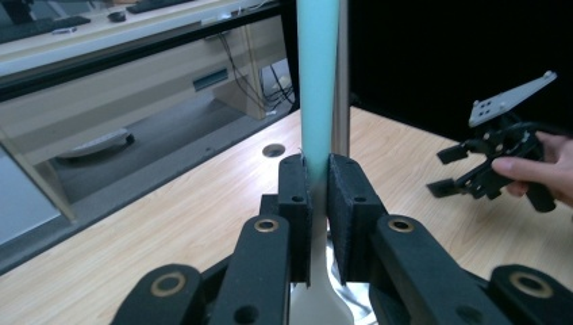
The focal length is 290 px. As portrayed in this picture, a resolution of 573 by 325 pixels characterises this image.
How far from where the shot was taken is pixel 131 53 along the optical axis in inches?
38.85

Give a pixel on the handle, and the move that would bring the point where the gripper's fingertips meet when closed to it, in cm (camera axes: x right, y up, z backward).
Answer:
[318,75], offset (-0.1, 3.2, 3.1)

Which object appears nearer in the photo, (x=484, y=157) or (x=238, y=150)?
(x=484, y=157)

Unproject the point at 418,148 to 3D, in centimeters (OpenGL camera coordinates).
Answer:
(26.0, 2.9, -57.9)

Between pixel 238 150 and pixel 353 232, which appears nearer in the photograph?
pixel 353 232

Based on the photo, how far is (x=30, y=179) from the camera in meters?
1.191

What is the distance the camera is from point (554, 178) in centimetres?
31.4

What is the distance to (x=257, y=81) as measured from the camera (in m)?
1.777

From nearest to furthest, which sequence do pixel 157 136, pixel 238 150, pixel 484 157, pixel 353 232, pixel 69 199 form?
1. pixel 353 232
2. pixel 484 157
3. pixel 238 150
4. pixel 69 199
5. pixel 157 136

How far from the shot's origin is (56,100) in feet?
3.836

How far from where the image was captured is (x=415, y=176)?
517 mm

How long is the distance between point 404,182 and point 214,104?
1.864 meters

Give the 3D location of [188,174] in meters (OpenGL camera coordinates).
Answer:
(-0.199, -0.023, -0.595)

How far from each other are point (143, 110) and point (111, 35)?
0.360 m

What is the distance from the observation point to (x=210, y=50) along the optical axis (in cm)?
150.1

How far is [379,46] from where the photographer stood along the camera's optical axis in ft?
3.517

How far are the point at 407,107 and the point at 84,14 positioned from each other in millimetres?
1594

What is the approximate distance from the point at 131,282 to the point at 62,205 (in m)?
1.185
